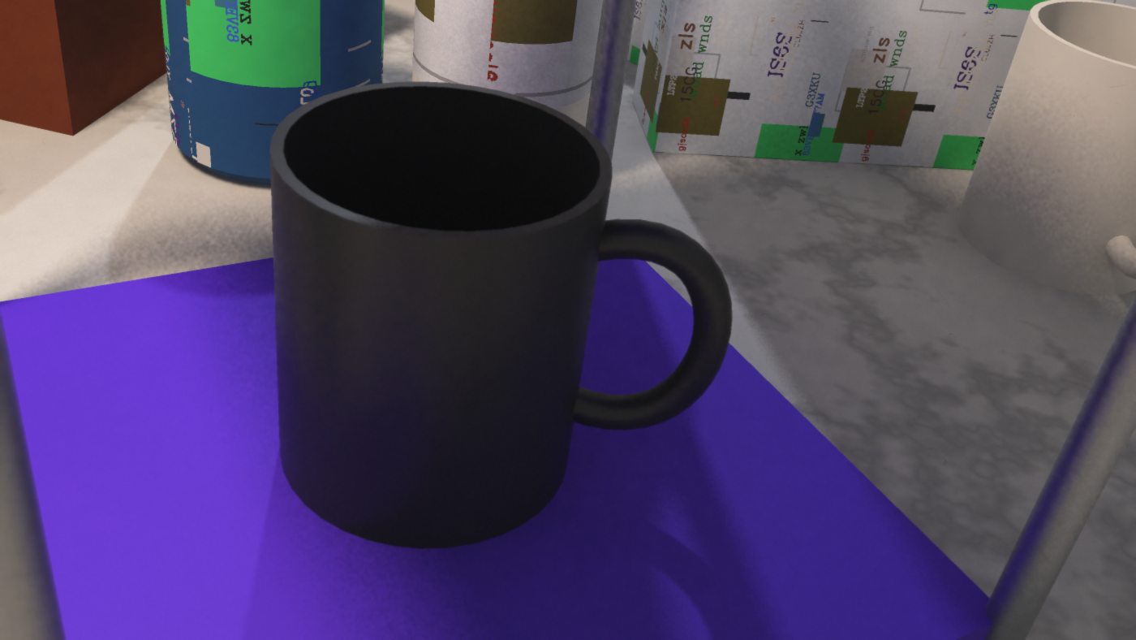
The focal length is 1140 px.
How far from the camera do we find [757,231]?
47.2 cm

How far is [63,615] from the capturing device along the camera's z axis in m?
0.26

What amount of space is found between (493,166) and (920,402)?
173 mm

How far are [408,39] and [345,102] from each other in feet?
1.05

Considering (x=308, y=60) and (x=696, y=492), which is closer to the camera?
(x=696, y=492)

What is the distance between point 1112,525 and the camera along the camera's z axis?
346 millimetres

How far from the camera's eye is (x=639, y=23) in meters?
0.59

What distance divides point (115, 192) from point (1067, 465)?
13.70 inches

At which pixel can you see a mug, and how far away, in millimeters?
(452, 322), 253 millimeters

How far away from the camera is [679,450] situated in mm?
336

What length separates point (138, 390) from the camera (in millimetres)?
330

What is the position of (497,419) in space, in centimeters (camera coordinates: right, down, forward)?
(-1.7, 2.4, 27.4)

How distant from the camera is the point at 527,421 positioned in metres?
0.28

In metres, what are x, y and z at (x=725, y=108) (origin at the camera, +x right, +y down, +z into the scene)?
(0.071, -0.095, 0.513)

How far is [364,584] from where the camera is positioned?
11.04 inches

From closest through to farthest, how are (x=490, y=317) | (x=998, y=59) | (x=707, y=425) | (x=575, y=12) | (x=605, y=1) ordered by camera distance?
(x=490, y=317) → (x=707, y=425) → (x=605, y=1) → (x=575, y=12) → (x=998, y=59)

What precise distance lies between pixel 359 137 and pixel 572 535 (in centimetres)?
12.0

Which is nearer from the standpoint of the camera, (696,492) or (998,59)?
(696,492)
